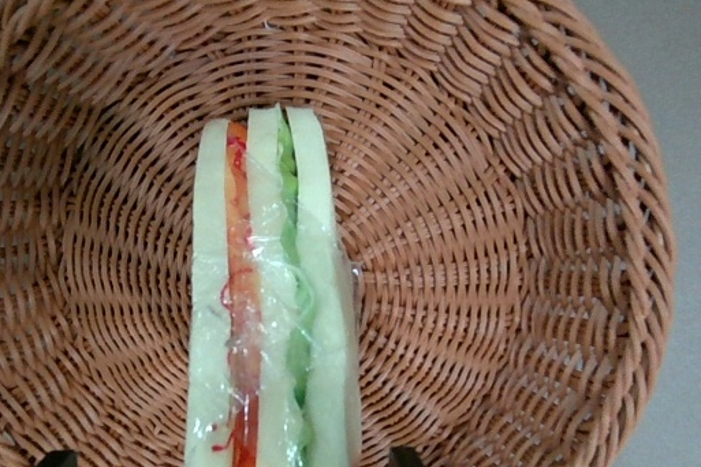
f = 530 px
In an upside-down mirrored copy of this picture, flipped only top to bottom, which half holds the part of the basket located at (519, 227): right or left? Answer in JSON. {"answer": "right"}
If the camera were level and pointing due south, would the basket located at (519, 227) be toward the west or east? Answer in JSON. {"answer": "west"}
